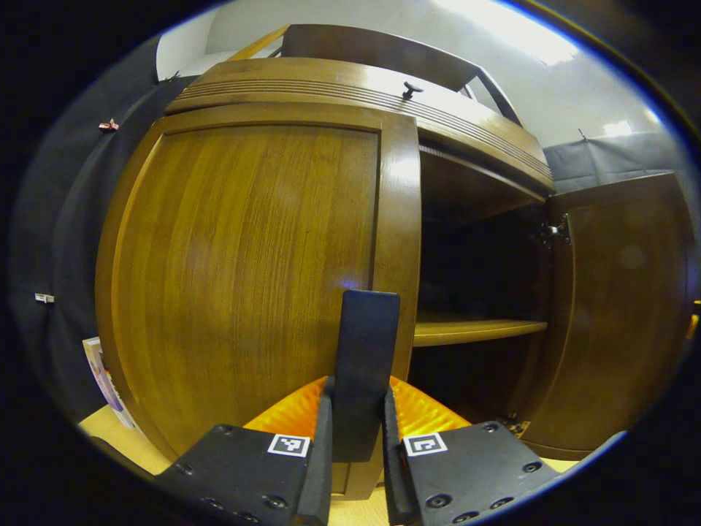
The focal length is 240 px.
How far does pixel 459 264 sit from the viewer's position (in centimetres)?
50.1

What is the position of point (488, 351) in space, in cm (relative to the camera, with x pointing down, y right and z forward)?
(18.7, 26.0, 35.5)

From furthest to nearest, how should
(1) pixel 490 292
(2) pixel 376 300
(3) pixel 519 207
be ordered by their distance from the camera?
(1) pixel 490 292
(3) pixel 519 207
(2) pixel 376 300

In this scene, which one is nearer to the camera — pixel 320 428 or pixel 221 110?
pixel 320 428

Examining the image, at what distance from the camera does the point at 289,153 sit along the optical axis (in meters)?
0.15

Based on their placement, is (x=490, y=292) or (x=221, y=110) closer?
(x=221, y=110)

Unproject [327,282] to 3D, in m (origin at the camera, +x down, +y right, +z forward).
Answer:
(0.014, -0.015, 0.147)

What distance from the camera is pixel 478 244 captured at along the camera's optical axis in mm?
444

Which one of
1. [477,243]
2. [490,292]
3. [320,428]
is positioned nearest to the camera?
[320,428]

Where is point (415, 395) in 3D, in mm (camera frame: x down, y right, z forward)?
(78, 34, 101)

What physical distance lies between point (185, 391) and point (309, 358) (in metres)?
0.11

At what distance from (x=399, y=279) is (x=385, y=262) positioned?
0.01m

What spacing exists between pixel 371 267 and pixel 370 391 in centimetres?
8.6

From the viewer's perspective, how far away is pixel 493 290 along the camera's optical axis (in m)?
0.38

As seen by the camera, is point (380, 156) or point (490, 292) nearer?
point (380, 156)

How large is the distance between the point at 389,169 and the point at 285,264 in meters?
0.10

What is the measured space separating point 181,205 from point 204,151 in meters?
0.06

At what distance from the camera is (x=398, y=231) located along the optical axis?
150 millimetres

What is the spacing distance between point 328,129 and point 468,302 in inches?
17.74

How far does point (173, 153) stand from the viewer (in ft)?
0.46

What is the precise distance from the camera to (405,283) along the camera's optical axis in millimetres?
146

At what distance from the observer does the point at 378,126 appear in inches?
6.27

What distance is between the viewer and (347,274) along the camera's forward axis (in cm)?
14.9
